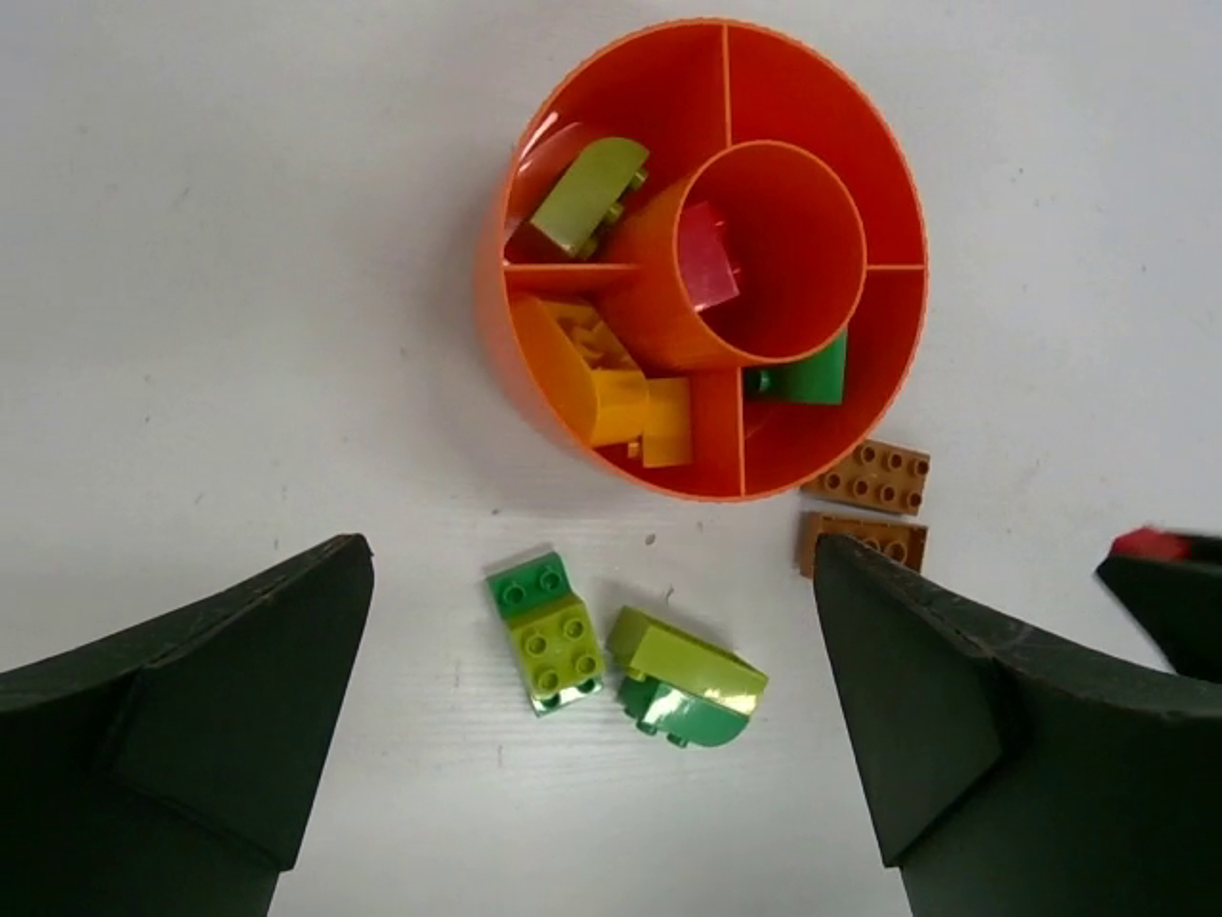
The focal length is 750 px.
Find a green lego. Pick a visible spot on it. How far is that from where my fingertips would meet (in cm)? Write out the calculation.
Where the fingertips would meet: at (587, 550), depth ≈ 14.9 cm
Green lego: at (669, 711), depth ≈ 31.1 cm
Forward = object depth - fingertip depth = 31.1 - 14.9 = 16.2 cm
Right of the fingertips ≈ 2.8 cm
Down from the fingertips ≈ 8.5 cm
Distance = √(forward² + right² + down²) = √(16.2² + 2.8² + 8.5²) = 18.5 cm
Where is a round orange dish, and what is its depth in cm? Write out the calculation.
Position in the image: (676, 96)
Opposite edges: (607, 468), (815, 53)
Size in pixels = √((815 - 607)² + (468 - 53)²) = 464 px
Actual size ≈ 14.9 cm
Depth = focal length × actual size / size in pixels = 750 × 14.9 / 464 = 24.1 cm
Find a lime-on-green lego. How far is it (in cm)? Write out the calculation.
Position in the image: (652, 648)
Opposite edges: (611, 632), (756, 701)
Size in pixels = √((756 - 611)² + (701 - 632)²) = 161 px
Actual size ≈ 6.9 cm
Depth = focal length × actual size / size in pixels = 750 × 6.9 / 161 = 32.1 cm
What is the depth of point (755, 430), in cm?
29.9
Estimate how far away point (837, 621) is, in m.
0.14
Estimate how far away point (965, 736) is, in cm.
8.6
